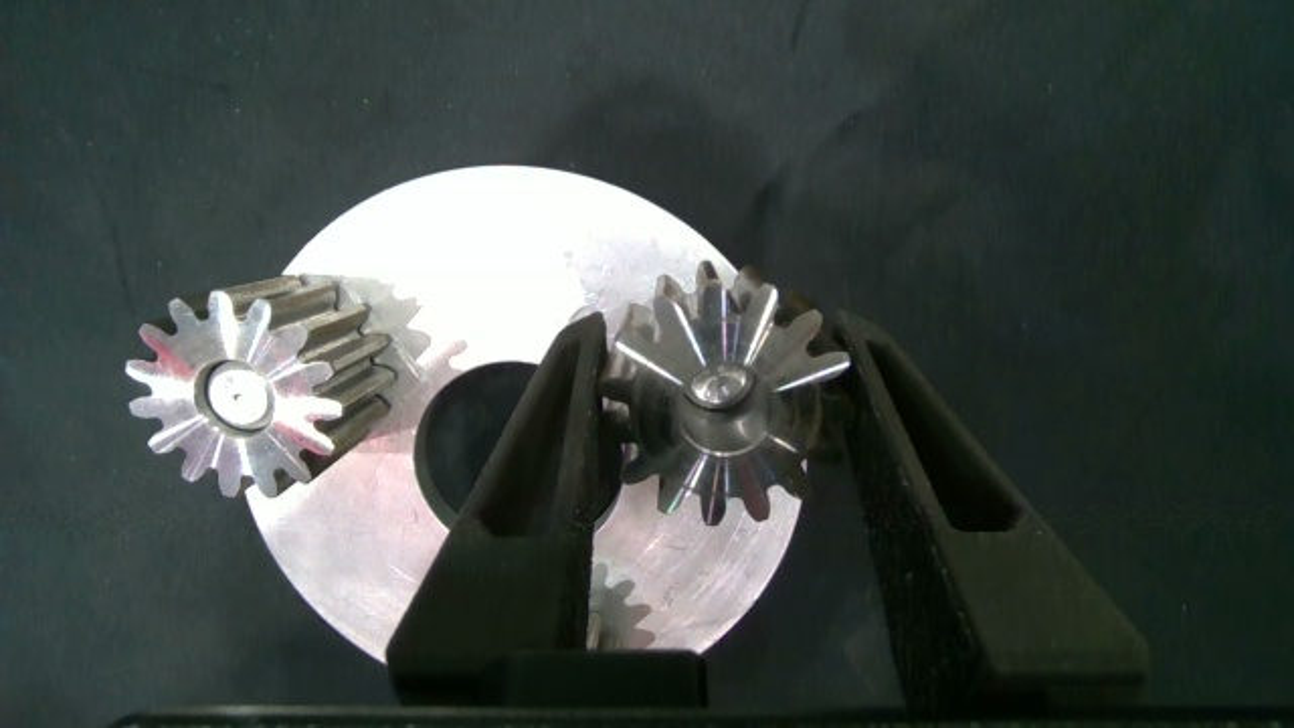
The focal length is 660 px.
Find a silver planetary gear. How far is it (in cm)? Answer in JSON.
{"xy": [263, 377], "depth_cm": 12.3}
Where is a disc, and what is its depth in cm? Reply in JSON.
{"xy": [488, 251], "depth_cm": 14.3}
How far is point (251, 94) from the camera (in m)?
0.145
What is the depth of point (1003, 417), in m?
0.161
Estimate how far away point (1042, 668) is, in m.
0.062
